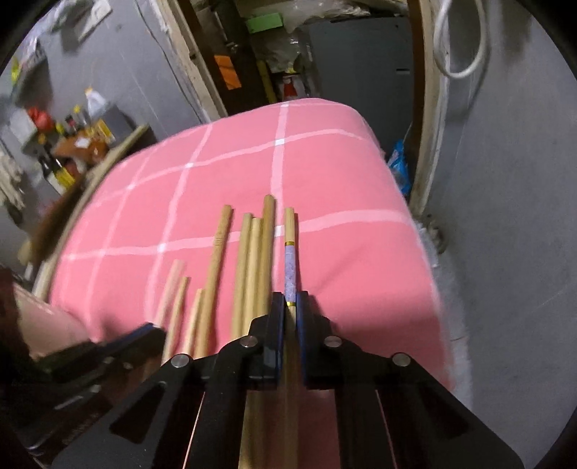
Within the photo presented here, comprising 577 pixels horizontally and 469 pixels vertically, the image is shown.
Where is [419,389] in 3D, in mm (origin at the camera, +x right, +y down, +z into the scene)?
(44, 49, 50)

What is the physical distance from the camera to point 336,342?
77 mm

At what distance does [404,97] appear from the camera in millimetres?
781

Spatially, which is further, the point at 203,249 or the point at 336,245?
the point at 203,249

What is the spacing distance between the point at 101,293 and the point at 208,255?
14.7 cm

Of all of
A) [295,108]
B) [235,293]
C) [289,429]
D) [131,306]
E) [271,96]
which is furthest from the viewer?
[271,96]

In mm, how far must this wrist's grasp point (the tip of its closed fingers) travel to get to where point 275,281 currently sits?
15

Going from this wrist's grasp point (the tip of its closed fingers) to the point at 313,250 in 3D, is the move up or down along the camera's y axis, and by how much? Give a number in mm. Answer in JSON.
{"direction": "up", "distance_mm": 30}

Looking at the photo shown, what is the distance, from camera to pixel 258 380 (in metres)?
0.064

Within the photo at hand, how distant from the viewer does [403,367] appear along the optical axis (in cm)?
6.0

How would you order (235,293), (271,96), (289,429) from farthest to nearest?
1. (271,96)
2. (235,293)
3. (289,429)

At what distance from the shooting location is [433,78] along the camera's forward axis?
1.386ft

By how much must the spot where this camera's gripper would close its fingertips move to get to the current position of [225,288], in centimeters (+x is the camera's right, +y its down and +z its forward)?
(-4.2, -0.5, 1.4)

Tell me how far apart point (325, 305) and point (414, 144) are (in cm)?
90.2

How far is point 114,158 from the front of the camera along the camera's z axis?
45.8 cm

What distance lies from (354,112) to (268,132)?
0.395 feet

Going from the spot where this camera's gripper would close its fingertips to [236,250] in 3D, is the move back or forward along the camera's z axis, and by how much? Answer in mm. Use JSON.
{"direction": "forward", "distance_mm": 27}

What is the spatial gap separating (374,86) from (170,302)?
107.8 centimetres

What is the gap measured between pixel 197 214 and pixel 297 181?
9.2 centimetres

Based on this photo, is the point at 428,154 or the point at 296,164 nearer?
the point at 296,164

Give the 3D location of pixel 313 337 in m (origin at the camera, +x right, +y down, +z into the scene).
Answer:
(0.011, 0.039, 0.082)

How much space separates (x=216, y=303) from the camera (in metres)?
0.138

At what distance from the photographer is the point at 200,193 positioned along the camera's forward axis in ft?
0.657

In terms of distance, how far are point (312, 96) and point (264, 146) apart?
135.3 centimetres

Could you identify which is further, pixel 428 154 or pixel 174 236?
pixel 428 154

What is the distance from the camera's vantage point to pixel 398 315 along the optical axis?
107 millimetres

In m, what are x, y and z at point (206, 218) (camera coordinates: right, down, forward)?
(-0.069, -0.019, 0.181)
